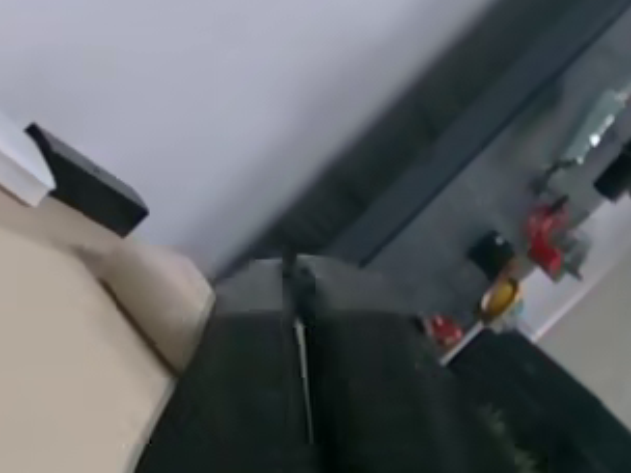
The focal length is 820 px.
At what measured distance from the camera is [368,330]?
7.4 cm

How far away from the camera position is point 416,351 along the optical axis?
0.073 meters

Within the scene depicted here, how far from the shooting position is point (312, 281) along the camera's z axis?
8.6 centimetres

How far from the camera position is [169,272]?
648mm

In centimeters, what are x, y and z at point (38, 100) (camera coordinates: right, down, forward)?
(-26.5, -13.0, 75.5)

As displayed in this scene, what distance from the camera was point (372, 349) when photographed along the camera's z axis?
72 mm

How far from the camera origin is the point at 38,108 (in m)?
0.761

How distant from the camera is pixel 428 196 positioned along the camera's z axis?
1.176 m

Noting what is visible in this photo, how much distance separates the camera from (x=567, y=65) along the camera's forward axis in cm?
117.4

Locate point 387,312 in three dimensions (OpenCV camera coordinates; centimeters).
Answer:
(0.6, 0.7, 7.8)

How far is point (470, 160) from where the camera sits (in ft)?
3.883
